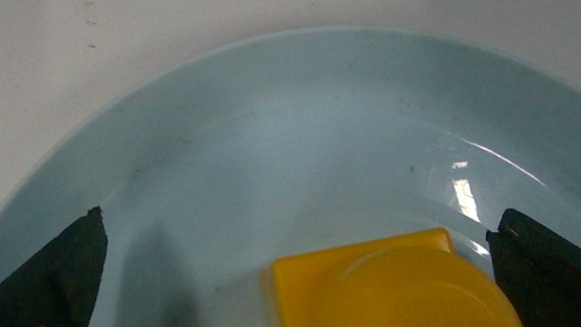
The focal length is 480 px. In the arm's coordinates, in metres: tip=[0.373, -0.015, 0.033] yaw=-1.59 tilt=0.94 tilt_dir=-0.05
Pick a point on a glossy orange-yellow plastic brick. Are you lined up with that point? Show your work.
Glossy orange-yellow plastic brick: pixel (397, 321)
Where the gripper would land if lowered straight down: (289, 246)
Gap right in the image ≈ 0.011 m
Gap up in the image ≈ -0.018 m
Image right, in the arm's axes = (cos(yaw), sin(yaw)) = (cos(-1.59), sin(-1.59)) = (-0.019, -1.000)
Image up, in the arm's axes = (-sin(yaw), cos(yaw)) = (1.000, -0.019)
Move = gap right * image right + gap up * image up = 0.011 * (-0.019, -1.000) + (-0.018) * (1.000, -0.019) = (-0.018, -0.011) m
Goal = tip + move = (0.373, -0.015) + (-0.018, -0.011) = (0.355, -0.026) m
Distance to move = sqrt((-0.018)^2 + (-0.011)^2) = 0.021 m
Lined up (within 0.02 m)? 0.021 >= 0.02, so no
